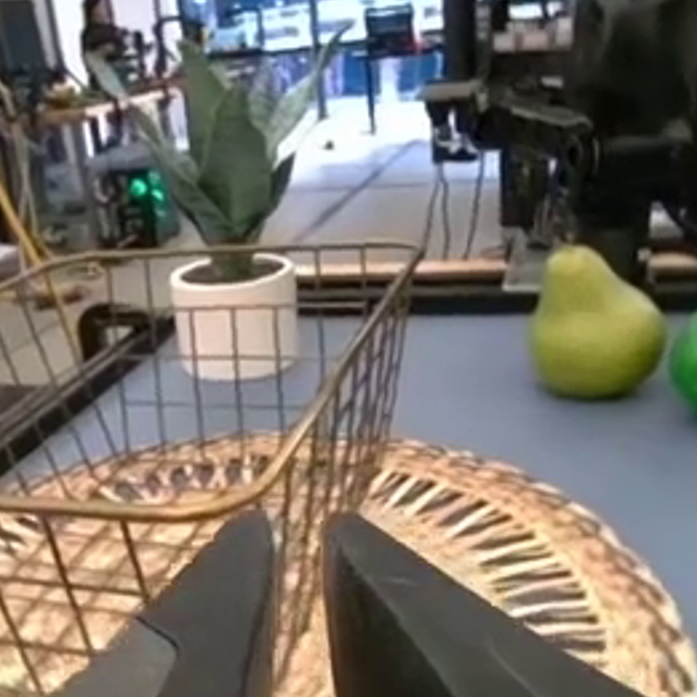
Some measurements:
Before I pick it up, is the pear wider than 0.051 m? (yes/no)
yes

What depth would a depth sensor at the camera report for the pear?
0.515 m

